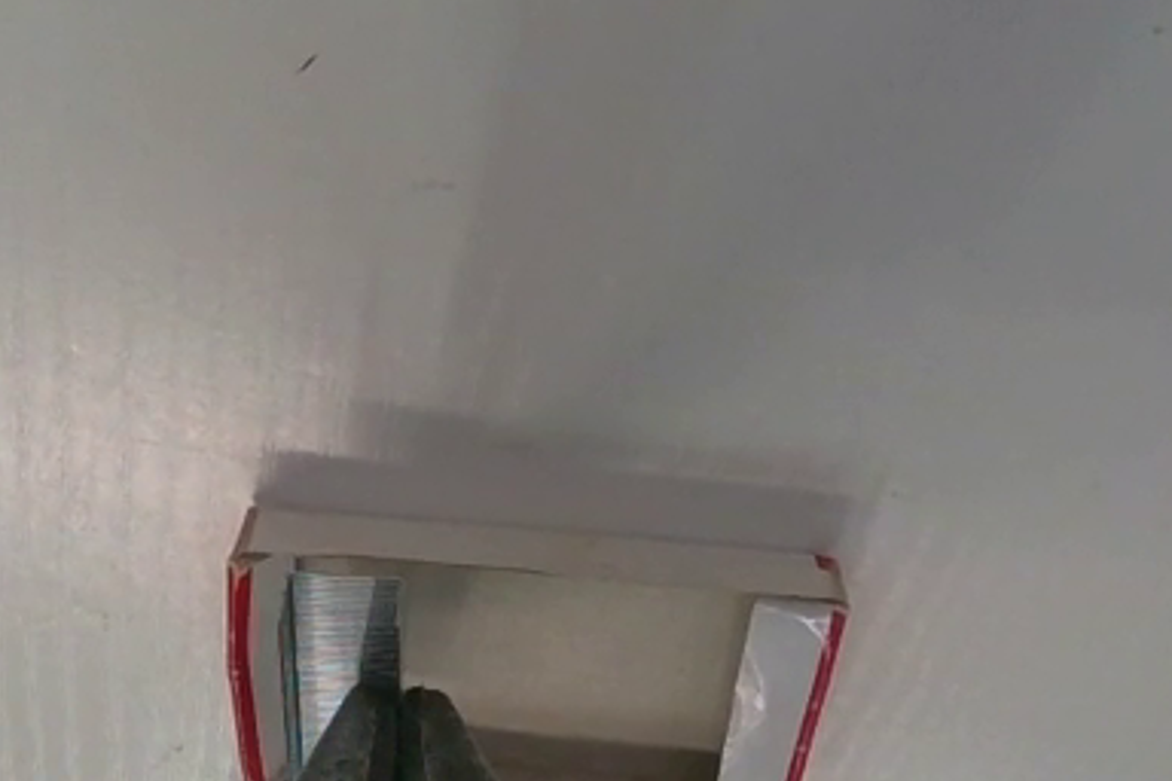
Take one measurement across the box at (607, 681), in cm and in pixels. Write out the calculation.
Real size ≈ 6.9 cm
Edges: (227, 644), (823, 702)
Apparent size = sqrt((823 - 227)^2 + (702 - 644)^2) = 599 px
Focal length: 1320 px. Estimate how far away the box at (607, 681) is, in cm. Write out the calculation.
Depth = focal length * real size / apparent size = 1320 * 6.9 / 599 = 15.2 cm
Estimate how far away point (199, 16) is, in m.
0.123
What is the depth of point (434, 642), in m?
0.162
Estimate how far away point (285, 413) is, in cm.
14.7
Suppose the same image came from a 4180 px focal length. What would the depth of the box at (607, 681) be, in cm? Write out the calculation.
Depth = focal length * real size / apparent size = 4180 * 6.9 / 599 = 48.2 cm
